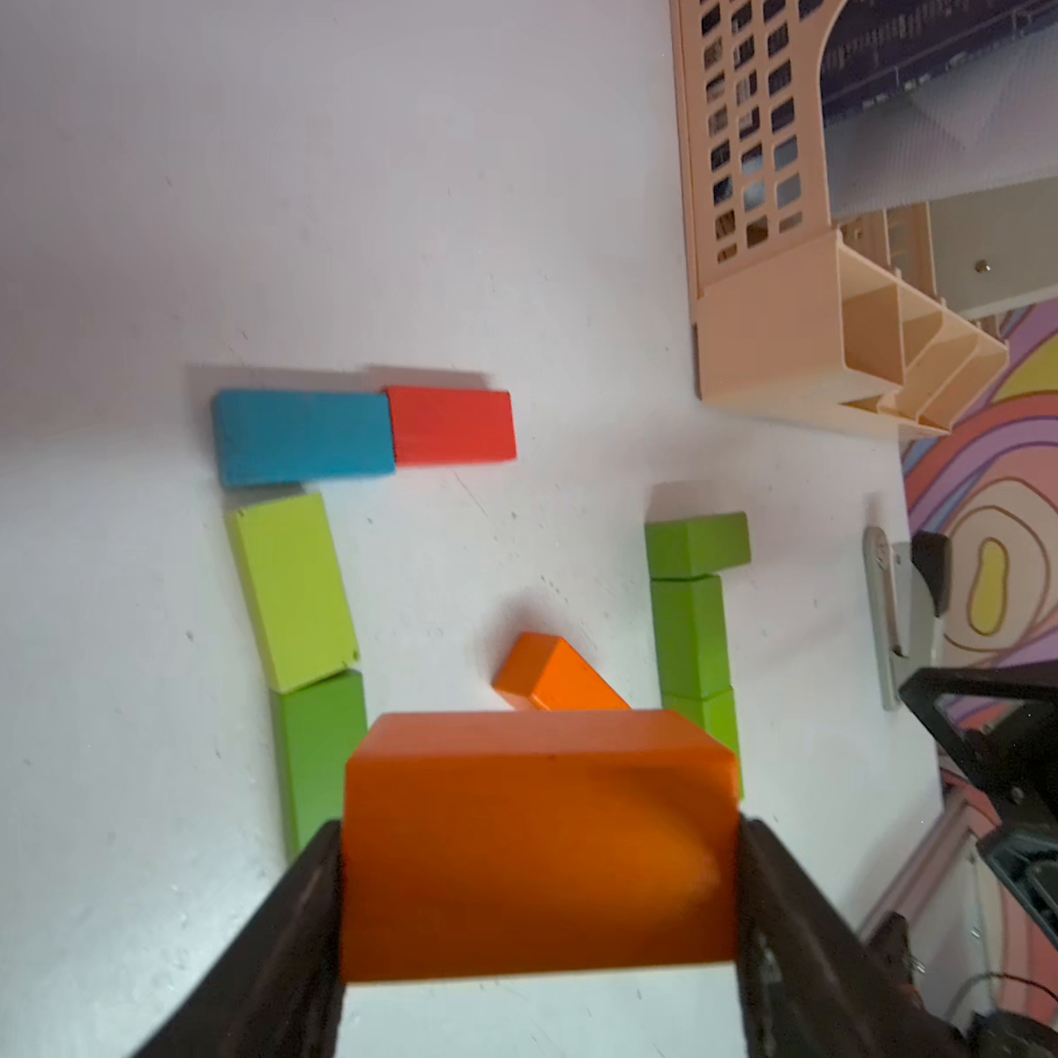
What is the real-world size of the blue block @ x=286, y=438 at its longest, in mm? 60 mm
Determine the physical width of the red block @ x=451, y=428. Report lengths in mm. 30 mm
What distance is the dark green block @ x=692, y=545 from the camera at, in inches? 12.6 in
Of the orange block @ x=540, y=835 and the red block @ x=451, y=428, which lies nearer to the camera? The orange block
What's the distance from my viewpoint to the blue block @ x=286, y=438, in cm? 20.5 cm
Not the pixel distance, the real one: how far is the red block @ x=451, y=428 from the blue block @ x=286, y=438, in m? 0.067 m
